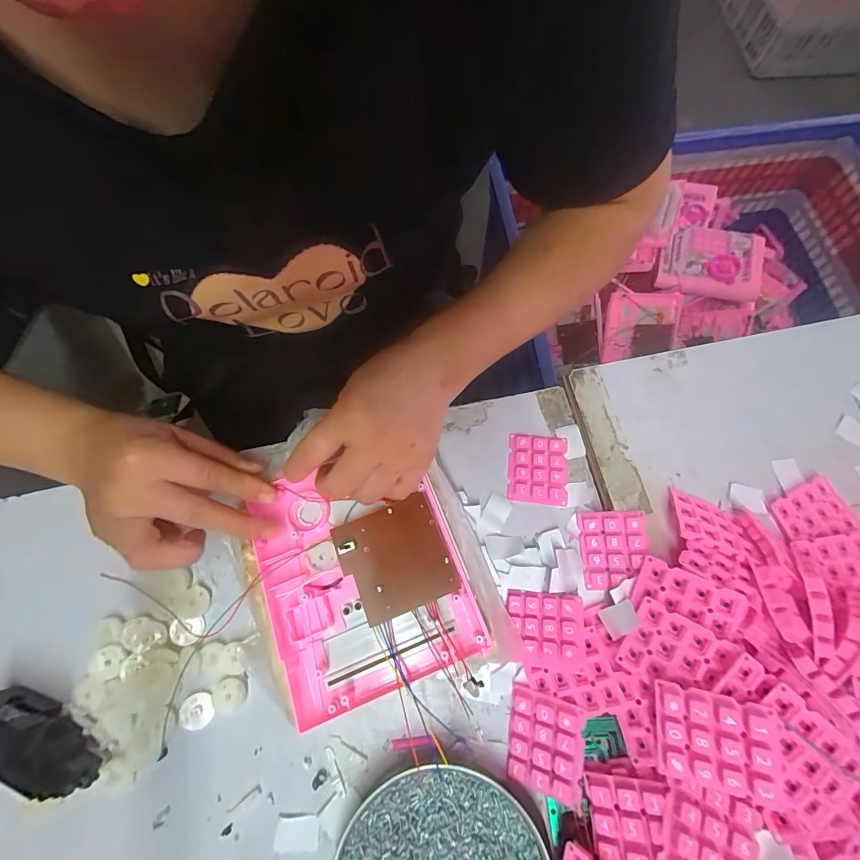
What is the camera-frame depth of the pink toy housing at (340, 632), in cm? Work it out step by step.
Edge pixels: (277, 480), (365, 704)
Real span across the view ≈ 17.2 cm
Span in the image = sqrt((365 - 277)^2 + (704 - 480)^2) = 241 px
Focal length ≈ 390 px
Depth = focal length * real span / span in the image = 390 * 17.2 / 241 = 27.8 cm
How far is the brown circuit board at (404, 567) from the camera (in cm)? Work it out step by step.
Edge pixels: (374, 510), (416, 608)
Real span across the view ≈ 7.6 cm
Span in the image = sqrt((416 - 374)^2 + (608 - 510)^2) = 107 px
Depth = focal length * real span / span in the image = 390 * 7.6 / 107 = 27.7 cm
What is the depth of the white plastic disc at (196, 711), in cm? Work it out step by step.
Edge pixels: (196, 692), (196, 731)
Real span across the view ≈ 2.8 cm
Span in the image = 731 - 692 = 39 px
Depth = focal length * real span / span in the image = 390 * 2.8 / 39 = 28.0 cm
